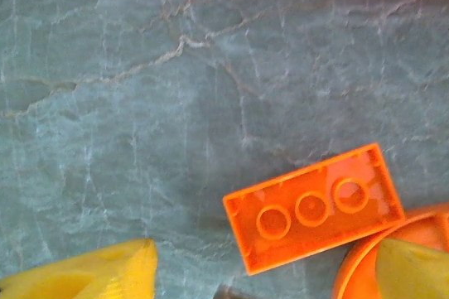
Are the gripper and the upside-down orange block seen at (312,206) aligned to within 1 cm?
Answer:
no
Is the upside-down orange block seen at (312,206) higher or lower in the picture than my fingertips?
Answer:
Higher.
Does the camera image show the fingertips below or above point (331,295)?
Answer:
Above.
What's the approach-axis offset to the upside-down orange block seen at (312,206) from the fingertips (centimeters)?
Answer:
Approx. 3.3 cm.
